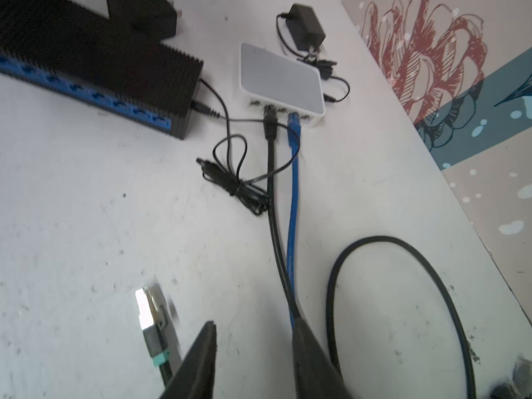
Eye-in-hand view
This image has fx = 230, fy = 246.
Prompt: Would the hand remain short of the black switch at (90, 70) following a 5.2 cm forward move along its axis? (Y/N)
Response: Y

Prompt: What's the left-right separation from the fingertips to the plug at (148, 309)? Reply in plain English.
Response: About 6.9 cm to the left.

Prompt: Robot, how far are your fingertips from the white switch at (280, 80)? Reply in plain English.
Response: 23.2 cm away.

Prompt: Would lining up on the black switch at (90, 70) mean heading right? (Y/N)
Response: N

Prompt: gripper pushed 10 cm where it points... still short of the plug at (148, 309)? (Y/N)
Response: N

